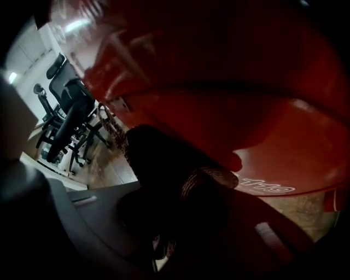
Am I right that pixel (102, 158) is closer to the camera than pixel (132, 181), or not?
=> no
Pixel (102, 139) or pixel (107, 182), farther from camera?
=> pixel (102, 139)
Guess how far pixel (127, 181) is from the lens. Measure in mm.
=> 395
